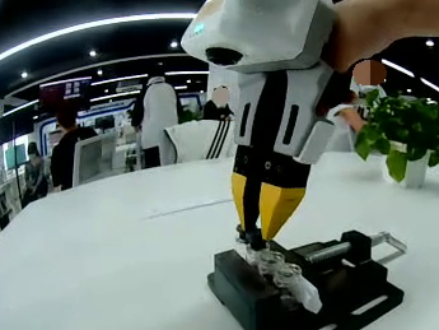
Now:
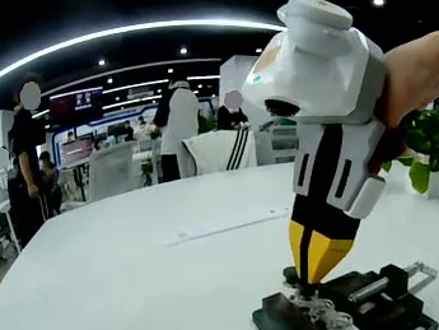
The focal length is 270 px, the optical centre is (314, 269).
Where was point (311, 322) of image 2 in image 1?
[258, 274]
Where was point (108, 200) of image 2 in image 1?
[89, 184]
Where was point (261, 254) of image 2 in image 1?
[228, 228]
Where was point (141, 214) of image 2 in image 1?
[119, 196]
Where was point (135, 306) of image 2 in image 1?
[99, 272]
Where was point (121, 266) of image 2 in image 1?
[92, 240]
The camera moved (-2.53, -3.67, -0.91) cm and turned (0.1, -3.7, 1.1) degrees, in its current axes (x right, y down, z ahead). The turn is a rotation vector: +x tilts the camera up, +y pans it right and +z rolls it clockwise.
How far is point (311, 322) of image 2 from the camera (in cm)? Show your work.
In image 1: (258, 274)
Lens distortion: small
Corrected for the turn = (258, 274) rotated by (-0.1, 3.7, -1.1) degrees = (276, 275)
Disparity in y = 275 - 322 = -47 px
Pixels from centre = 275 - 269 = 6 px
Depth = (focal length · move down - pixels from centre · move ahead) / disparity = (270 · (-3.67) - 6 · (-0.91)) / (-47) = (-990.9 - (-5.46)) / (-47) = -985.44 / (-47) = 21.0 cm
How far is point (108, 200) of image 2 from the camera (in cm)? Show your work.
In image 1: (89, 184)
Lens distortion: too large to triangulate
Depth by eye ≈ 77.2 cm
